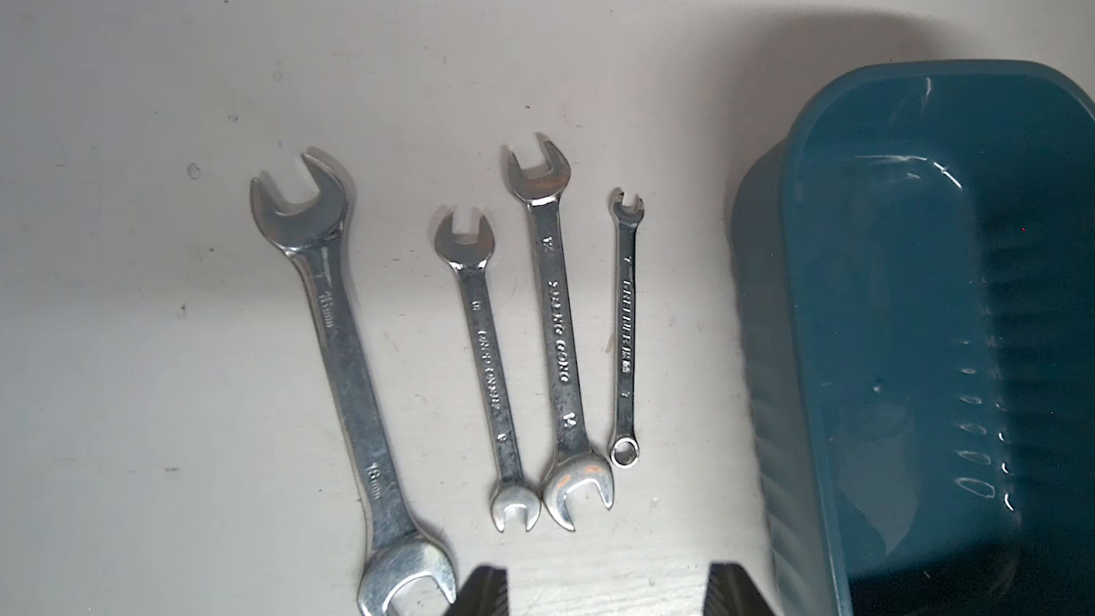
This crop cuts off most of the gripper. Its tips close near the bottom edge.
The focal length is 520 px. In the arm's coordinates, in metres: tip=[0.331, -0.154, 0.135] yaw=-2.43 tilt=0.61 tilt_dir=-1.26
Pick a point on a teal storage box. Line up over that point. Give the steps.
Teal storage box: pixel (958, 360)
Spot straight below the gripper: (533, 451)
Error right in the picture: about 0.215 m
Error up in the picture: about 0.034 m
Picture right, in the arm's axes = (cos(yaw), sin(yaw)) = (cos(-2.43), sin(-2.43)) = (-0.757, -0.653)
Picture up, in the arm's axes = (-sin(yaw), cos(yaw)) = (0.653, -0.757)
Move = error right * picture right + error up * picture up = 0.215 * (-0.757, -0.653) + 0.034 * (0.653, -0.757) = (-0.141, -0.166) m
Target = tip + move = (0.331, -0.154) + (-0.141, -0.166) = (0.190, -0.320) m
Distance to move = sqrt((-0.141)^2 + (-0.166)^2) = 0.218 m
Already lined up (within 0.02 m)? 0.218 >= 0.02, so no
